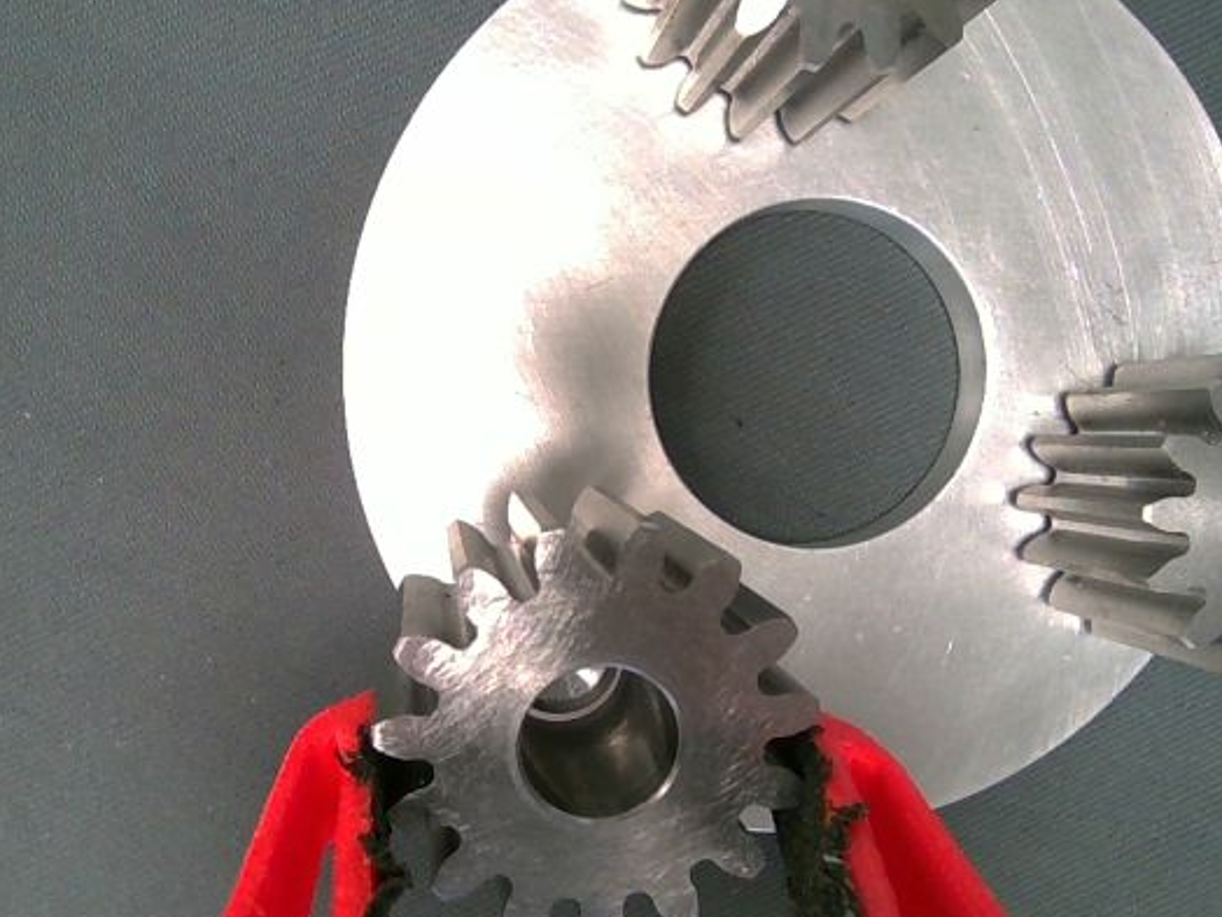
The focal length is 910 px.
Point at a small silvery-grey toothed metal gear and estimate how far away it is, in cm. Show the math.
Location: (808, 31)
Edges: (649, 43), (957, 43)
Span in pixels = 957 - 649 = 308 px
Real span ≈ 3.6 cm
Distance from the camera = focal length × real span / span in pixels = 910 × 3.6 / 308 = 10.6 cm
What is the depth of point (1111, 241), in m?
0.128
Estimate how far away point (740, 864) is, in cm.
8.8
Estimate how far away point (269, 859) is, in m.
0.073
